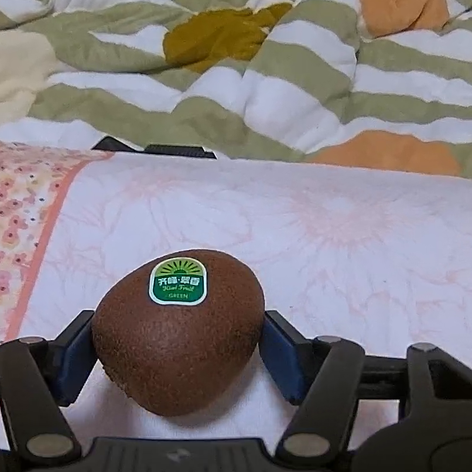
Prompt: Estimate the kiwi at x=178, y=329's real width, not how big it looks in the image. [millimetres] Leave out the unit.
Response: 56

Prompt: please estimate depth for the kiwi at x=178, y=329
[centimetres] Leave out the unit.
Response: 12.0

